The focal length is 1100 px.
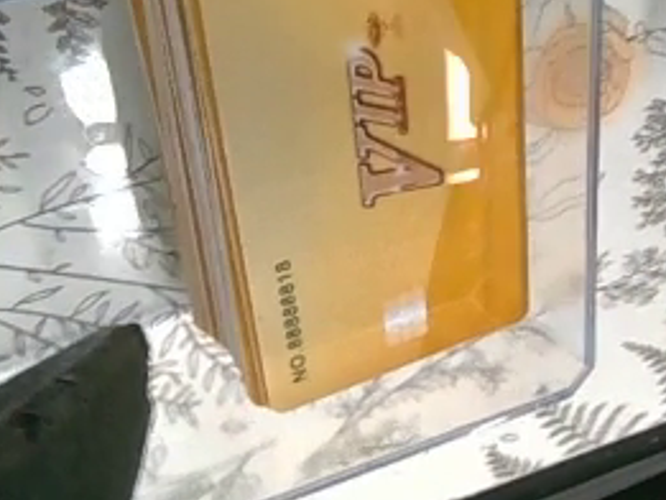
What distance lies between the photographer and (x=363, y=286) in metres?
0.192

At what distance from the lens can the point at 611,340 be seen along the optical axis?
0.291m

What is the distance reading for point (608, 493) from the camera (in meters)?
0.324

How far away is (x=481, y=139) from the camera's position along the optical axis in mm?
188

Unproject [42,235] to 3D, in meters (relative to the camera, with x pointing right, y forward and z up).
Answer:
(-0.054, 0.212, 0.003)

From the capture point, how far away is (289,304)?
0.187 meters

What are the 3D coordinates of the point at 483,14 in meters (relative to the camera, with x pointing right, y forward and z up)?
(0.025, 0.177, 0.039)

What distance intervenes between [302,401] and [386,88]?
0.193 ft

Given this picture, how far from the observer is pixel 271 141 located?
17.2 centimetres

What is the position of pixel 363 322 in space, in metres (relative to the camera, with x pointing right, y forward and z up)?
(0.006, 0.196, -0.013)

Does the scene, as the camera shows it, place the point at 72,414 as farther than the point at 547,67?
No

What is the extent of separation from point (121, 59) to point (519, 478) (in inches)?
6.50

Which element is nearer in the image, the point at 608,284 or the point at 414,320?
the point at 414,320

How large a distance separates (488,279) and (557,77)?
6.5cm

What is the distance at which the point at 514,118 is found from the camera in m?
0.190

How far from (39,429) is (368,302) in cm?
9.1

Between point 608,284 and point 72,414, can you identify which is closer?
point 72,414

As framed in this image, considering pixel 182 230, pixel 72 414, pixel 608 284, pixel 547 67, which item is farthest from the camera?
pixel 608 284

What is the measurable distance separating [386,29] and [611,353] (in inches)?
6.03

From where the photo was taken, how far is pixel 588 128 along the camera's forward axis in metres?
0.255

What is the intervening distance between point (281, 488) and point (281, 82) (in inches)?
5.03

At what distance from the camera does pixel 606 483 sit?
1.051 ft

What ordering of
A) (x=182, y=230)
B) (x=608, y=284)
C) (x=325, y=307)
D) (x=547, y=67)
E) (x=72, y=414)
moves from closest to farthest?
1. (x=72, y=414)
2. (x=325, y=307)
3. (x=182, y=230)
4. (x=547, y=67)
5. (x=608, y=284)
